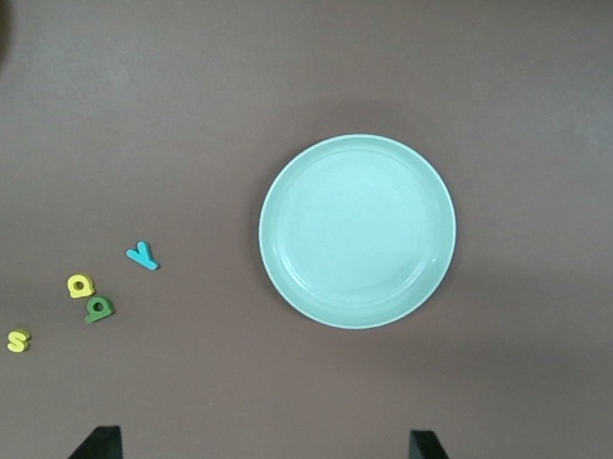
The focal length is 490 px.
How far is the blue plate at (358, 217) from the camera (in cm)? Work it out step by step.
Actual size ≈ 19.8 cm
Edge pixels: (260, 232), (455, 232)
Apparent size = 455 - 260 = 195 px
Depth = focal length * actual size / apparent size = 490 * 19.8 / 195 = 49.8 cm
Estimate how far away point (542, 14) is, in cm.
47.1
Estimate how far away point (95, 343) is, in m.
0.555
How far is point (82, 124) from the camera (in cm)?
50.4
